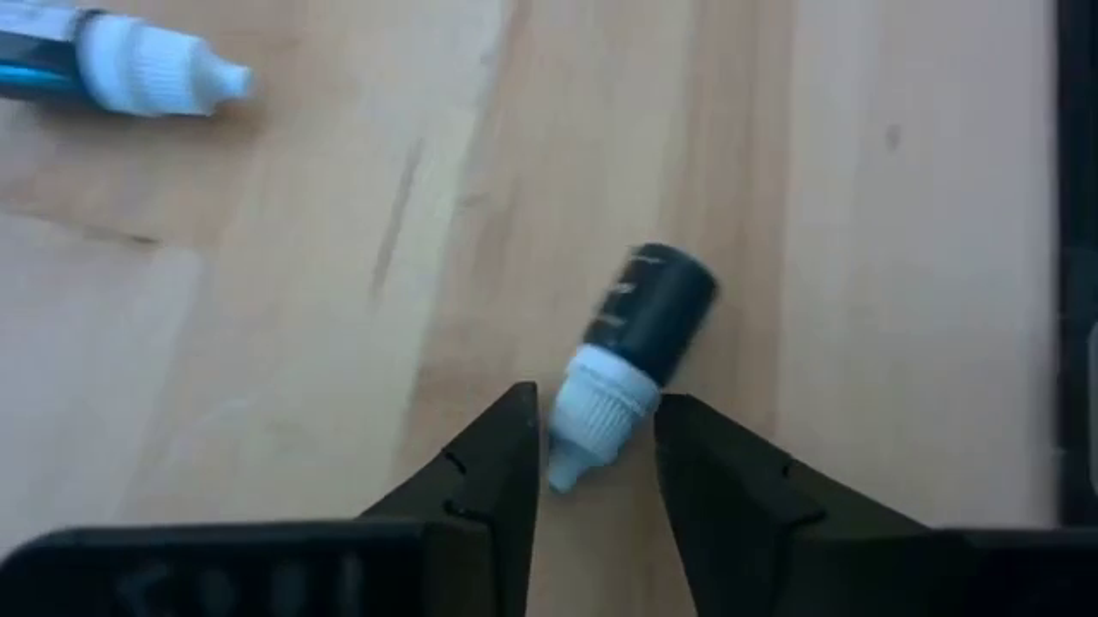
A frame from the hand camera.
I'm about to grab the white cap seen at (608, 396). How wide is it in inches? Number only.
0.5
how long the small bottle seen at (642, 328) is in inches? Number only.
2.0
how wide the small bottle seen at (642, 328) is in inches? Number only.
0.6
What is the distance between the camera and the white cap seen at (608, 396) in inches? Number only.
3.8
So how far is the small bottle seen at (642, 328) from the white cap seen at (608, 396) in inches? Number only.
0.5
